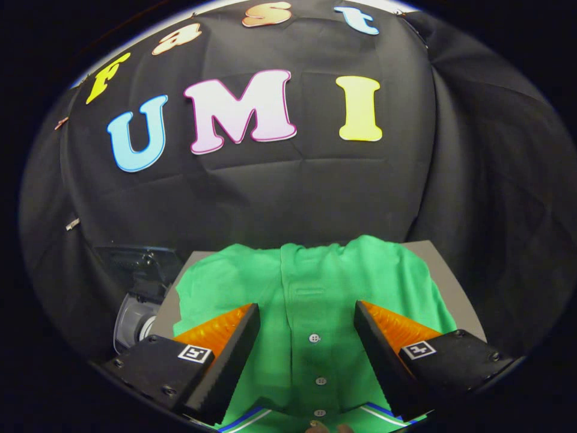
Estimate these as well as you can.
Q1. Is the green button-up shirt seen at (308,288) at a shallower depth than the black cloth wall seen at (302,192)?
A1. yes

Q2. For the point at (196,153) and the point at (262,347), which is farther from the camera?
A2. the point at (196,153)

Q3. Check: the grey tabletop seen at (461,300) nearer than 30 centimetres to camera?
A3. yes

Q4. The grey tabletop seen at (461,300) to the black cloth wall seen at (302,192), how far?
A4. roughly 61.8 centimetres

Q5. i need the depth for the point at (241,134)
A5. roughly 57.9 centimetres

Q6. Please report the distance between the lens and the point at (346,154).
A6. roughly 63.0 centimetres

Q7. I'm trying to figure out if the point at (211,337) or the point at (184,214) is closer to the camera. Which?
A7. the point at (211,337)

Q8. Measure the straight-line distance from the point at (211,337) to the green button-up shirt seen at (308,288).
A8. roughly 11.0 centimetres

